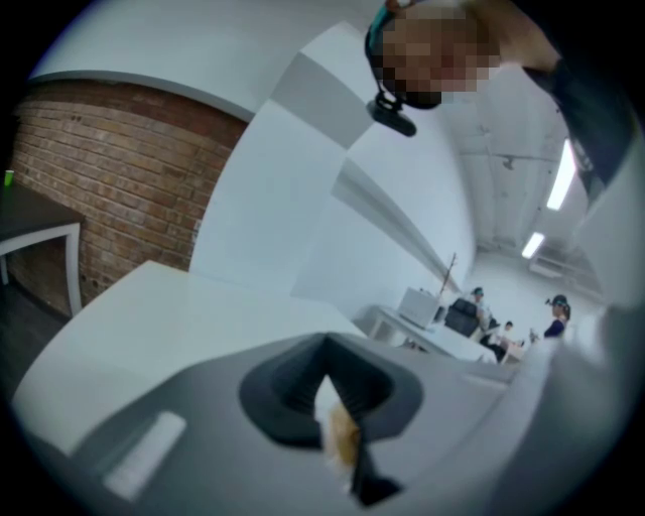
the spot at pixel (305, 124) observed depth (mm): 483
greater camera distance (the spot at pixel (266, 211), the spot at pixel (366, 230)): spot at pixel (366, 230)
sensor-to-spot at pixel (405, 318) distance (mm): 1069
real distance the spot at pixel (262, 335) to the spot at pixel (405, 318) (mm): 1121
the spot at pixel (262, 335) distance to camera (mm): 340
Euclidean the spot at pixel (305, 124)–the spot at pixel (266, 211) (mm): 384
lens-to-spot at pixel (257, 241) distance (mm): 521
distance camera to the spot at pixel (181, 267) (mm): 541
